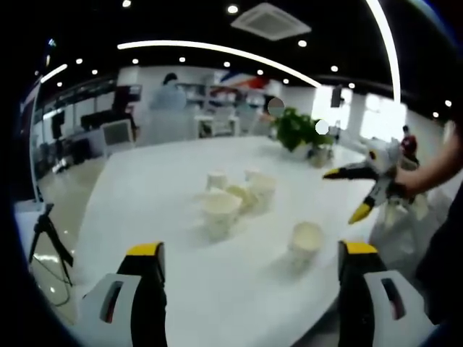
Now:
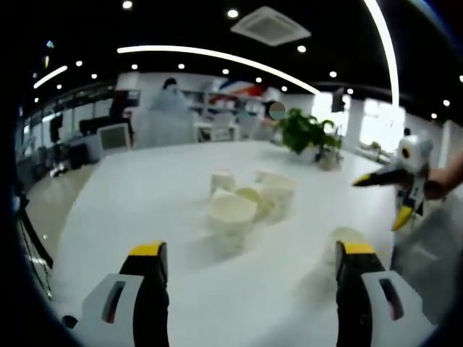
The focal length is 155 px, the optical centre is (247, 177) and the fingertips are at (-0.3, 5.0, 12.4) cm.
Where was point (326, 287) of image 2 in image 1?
[290, 270]
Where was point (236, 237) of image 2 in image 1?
[223, 225]
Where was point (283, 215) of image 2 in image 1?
[264, 209]
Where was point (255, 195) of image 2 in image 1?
[242, 192]
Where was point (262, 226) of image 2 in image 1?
[246, 218]
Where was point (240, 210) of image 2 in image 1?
[226, 205]
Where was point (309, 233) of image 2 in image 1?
[285, 225]
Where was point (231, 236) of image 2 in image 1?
[220, 223]
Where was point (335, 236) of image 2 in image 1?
[295, 229]
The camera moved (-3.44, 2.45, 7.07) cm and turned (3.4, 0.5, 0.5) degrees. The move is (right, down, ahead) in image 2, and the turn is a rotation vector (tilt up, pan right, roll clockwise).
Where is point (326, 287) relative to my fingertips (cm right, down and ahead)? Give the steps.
In image 1: (290, 270)
Lens distortion: too large to triangulate
Estimated depth ≈ 17.3 cm
Right of the camera ≈ 12.3 cm
Down from the camera ≈ 17.2 cm
From the fingertips = (right, down, depth) − fingertips = (12.3, 17.2, 17.3) − (-0.3, 5.0, 12.4) = (12.6, 12.2, 4.9) cm
Would the fingertips close on that exact spot? no
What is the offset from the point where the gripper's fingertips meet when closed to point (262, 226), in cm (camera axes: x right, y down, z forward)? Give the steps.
In image 1: (246, 218)
Lens distortion: small
Corrected for the turn = (246, 218) rotated by (-3.4, -0.5, -0.5) degrees = (245, 228)
Disparity in x = 245 − 262 = -17 px
Pixels from centre = 245 − 247 = -2 px
Depth = (focal length × move right − pixels from centre × move ahead) ÷ disparity = (155 × (-3.44) − (-2) × 7.07) ÷ (-17) = (-533.2 − (-14.14)) ÷ (-17) = -519.06 ÷ (-17) = 30.5 cm
Right of the camera ≈ 3.1 cm
Down from the camera ≈ 10.0 cm
From the fingertips = (right, down, depth) − fingertips = (3.1, 10.0, 30.5) − (-0.3, 5.0, 12.4) = (3.4, 5.0, 18.1) cm
Would the fingertips close on that exact spot? no
